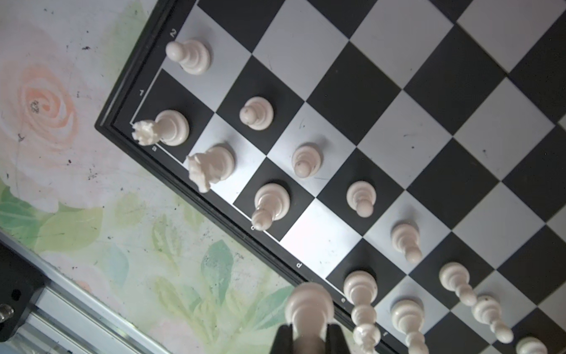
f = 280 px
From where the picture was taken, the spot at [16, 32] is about 190 millimetres away.
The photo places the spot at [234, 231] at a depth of 173 millimetres.
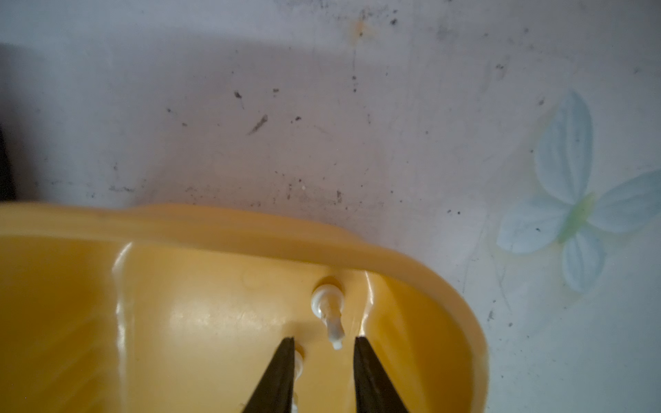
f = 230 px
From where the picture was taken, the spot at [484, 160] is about 123 millimetres away.
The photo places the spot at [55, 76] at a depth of 93 millimetres.
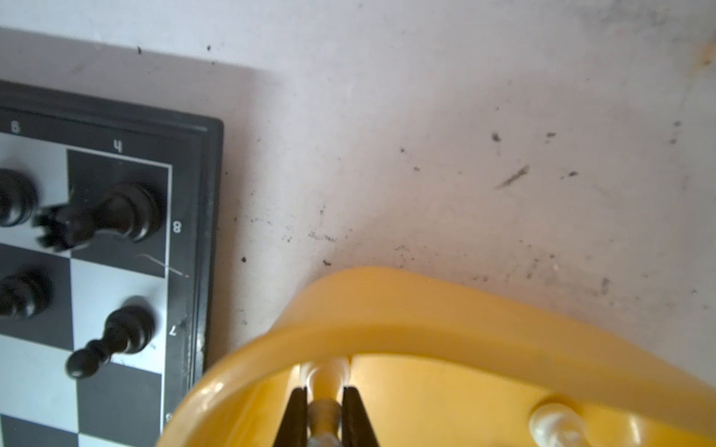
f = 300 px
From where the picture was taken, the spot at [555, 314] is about 115 millimetres away.
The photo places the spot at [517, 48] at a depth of 101 millimetres.
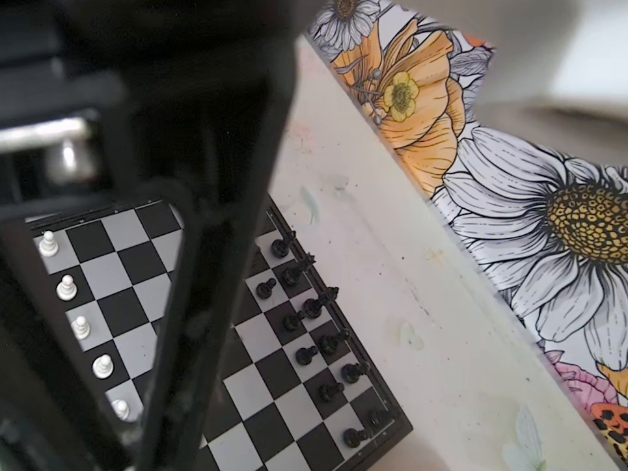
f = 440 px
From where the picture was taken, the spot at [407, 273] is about 599 millimetres away.
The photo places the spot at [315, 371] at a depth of 427 millimetres.
